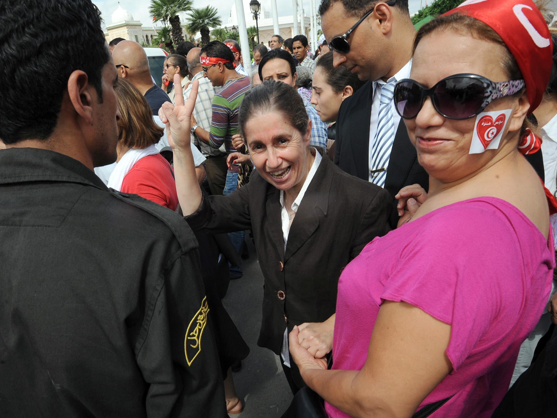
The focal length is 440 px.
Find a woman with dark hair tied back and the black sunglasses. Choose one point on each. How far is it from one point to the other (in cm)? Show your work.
Woman with dark hair tied back: at (284, 211), depth ~ 116.1 cm
Black sunglasses: at (452, 95), depth ~ 66.1 cm
Gap in the image plane ~ 27.0 cm
Depth gap = 116.1 - 66.1 = 50.0 cm
Total distance = sqrt(gap in the image plane**2 + depth gap**2) = sqrt(27.0**2 + 50.0**2) = 56.8 cm
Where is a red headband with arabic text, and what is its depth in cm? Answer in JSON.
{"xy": [517, 34], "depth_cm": 63.1}
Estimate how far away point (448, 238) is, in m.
0.592
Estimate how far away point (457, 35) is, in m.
0.657
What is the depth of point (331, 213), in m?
1.051
